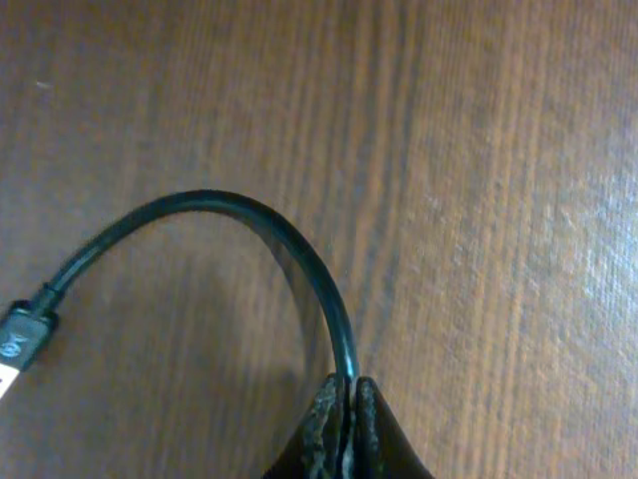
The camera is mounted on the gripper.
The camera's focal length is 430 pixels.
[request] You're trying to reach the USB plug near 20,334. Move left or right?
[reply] left
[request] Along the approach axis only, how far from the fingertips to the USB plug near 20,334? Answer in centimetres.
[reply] 4.4 centimetres
